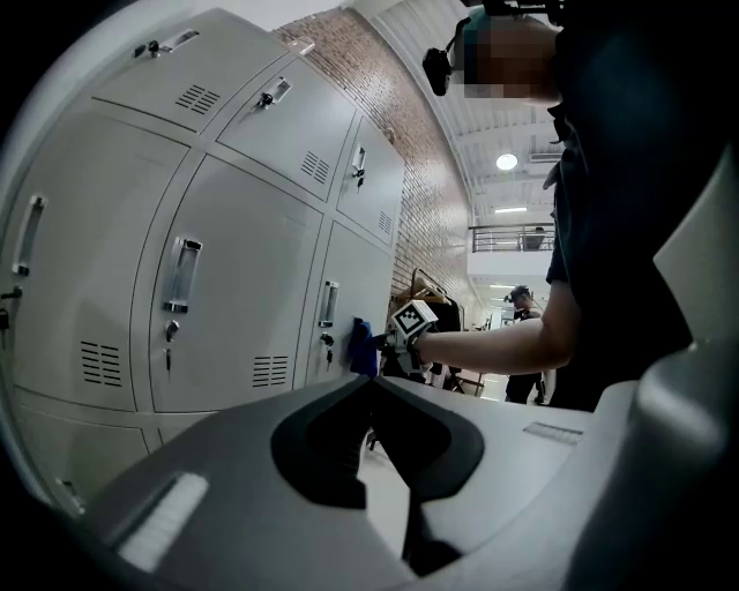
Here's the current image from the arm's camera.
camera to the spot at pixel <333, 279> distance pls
About 40.3 cm from the camera.
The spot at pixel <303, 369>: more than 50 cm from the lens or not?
No
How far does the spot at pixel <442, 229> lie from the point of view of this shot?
It's 276.1 cm away.
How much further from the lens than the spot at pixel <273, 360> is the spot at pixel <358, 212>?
Depth difference is 17.2 cm.
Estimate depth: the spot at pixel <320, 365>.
That's 38.0 cm.
